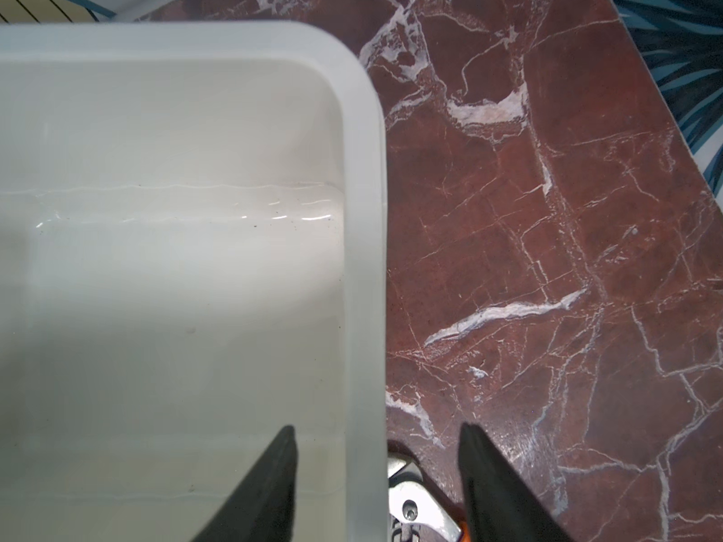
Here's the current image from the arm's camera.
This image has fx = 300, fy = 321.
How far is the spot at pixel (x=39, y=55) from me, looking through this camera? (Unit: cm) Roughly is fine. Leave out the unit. 10
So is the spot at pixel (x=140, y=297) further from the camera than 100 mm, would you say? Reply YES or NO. YES
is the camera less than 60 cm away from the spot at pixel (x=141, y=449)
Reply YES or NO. YES
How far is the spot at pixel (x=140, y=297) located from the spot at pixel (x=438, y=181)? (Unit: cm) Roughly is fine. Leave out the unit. 24
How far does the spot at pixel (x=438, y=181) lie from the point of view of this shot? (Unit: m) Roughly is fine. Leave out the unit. 0.24
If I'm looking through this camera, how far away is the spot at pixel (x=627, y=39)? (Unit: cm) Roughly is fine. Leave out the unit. 23
